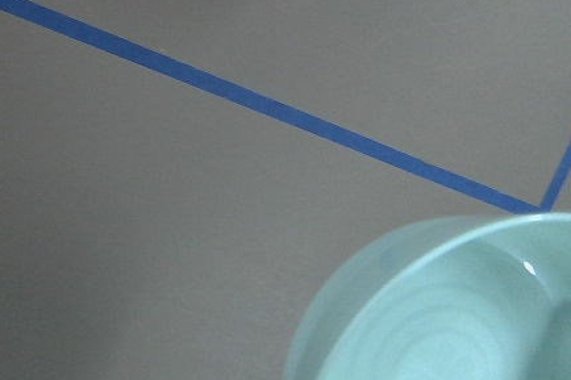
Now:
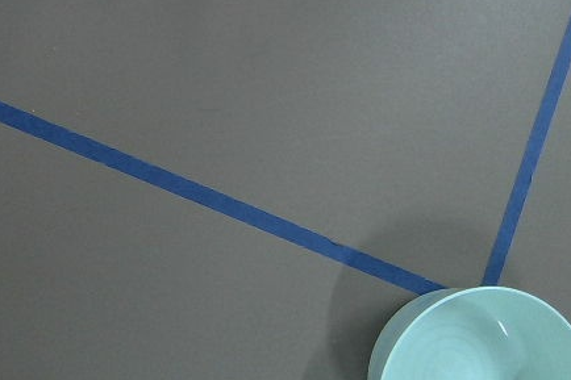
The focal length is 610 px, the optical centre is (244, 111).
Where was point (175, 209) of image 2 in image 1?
[290, 138]
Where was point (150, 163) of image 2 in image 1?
[269, 97]
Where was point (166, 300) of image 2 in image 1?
[281, 216]
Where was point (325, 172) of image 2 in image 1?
[424, 103]
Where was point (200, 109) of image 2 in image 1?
[315, 46]
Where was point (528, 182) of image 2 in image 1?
out of view
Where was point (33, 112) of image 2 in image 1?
[161, 51]
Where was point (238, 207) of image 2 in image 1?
[346, 135]
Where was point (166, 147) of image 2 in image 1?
[283, 83]
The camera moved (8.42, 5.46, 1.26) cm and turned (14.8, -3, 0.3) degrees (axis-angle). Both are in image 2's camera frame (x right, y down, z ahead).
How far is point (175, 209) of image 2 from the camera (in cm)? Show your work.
In image 1: (290, 138)
Lens distortion: small
Without the rotation = (290, 138) rotated by (-14.8, 3, -0.3) degrees = (326, 302)
Disparity in x = 326 - 175 = 151 px
Pixels from centre = 326 - 244 = 82 px
Depth = (focal length * move right - pixels from centre * move ahead) / disparity = (610 * 8.42 - 82 * 1.26) / 151 = (5136.2 - 103.32) / 151 = 5032.88 / 151 = 33.3 cm
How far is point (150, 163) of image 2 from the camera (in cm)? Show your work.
In image 1: (269, 97)
Lens distortion: small
Without the rotation = (269, 97) rotated by (-14.8, 3, -0.3) degrees = (303, 257)
Disparity in x = 303 - 150 = 153 px
Pixels from centre = 303 - 244 = 59 px
Depth = (focal length * move right - pixels from centre * move ahead) / disparity = (610 * 8.42 - 59 * 1.26) / 153 = (5136.2 - 74.34) / 153 = 5061.86 / 153 = 33.1 cm
